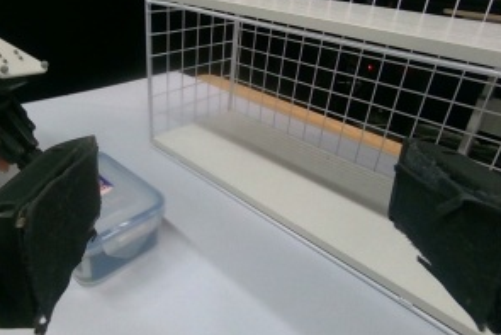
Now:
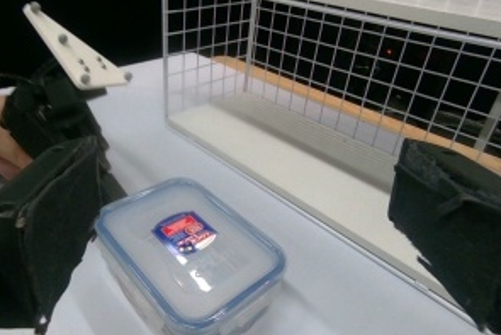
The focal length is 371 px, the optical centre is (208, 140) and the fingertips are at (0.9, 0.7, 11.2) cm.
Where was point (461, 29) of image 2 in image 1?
[432, 53]
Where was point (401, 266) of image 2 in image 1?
[386, 282]
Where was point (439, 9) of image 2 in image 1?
[410, 33]
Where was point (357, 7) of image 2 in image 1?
[334, 31]
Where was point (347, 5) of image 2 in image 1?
[324, 29]
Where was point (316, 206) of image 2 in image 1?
[300, 223]
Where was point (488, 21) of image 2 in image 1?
[455, 45]
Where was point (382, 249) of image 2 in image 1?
[368, 266]
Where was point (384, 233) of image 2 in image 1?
[369, 250]
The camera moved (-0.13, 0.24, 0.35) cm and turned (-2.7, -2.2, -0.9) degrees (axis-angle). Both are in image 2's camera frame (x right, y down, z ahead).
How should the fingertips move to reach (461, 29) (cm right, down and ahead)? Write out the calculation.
Same point in image 1: (432, 53)
Lens distortion: small
With the camera's turn undone = (432, 53) rotated by (2.7, 2.2, 0.9) degrees = (456, 36)
Parallax in y = 36 - 29 = 7 px, too small to triangulate
Depth ≈ 21.4 cm
Right of the camera ≈ 14.8 cm
Down from the camera ≈ -6.5 cm
From the fingertips = (right, down, depth) - fingertips = (14.8, -6.5, 21.4) - (0.9, 0.7, 11.2) = (13.9, -7.2, 10.2) cm
Would the fingertips close on that exact spot? no
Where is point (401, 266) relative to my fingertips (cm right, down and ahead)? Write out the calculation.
Same point in image 1: (386, 282)
Lens distortion: small
With the camera's turn undone = (386, 282) rotated by (2.7, 2.2, 0.9) degrees = (398, 268)
Parallax in x = 398 - 401 = -3 px, too small to triangulate
Depth ≈ 29.4 cm
Right of the camera ≈ 15.5 cm
Down from the camera ≈ 10.0 cm
From the fingertips = (right, down, depth) - fingertips = (15.5, 10.0, 29.4) - (0.9, 0.7, 11.2) = (14.6, 9.3, 18.2) cm
Would the fingertips close on that exact spot? no
